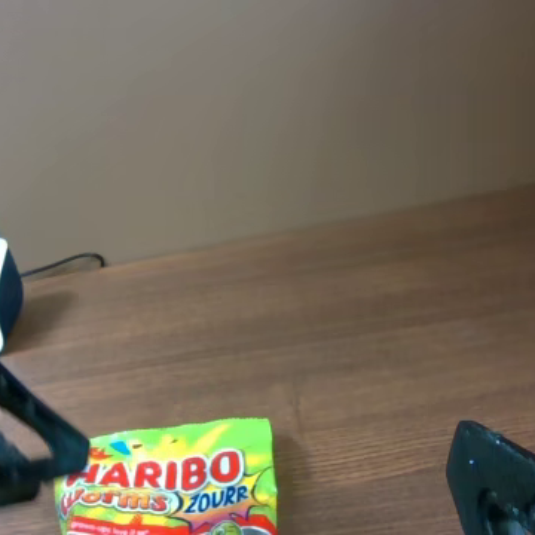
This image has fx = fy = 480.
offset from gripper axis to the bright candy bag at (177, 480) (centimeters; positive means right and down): [-2.4, 15.9]
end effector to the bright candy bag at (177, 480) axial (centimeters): 13.1
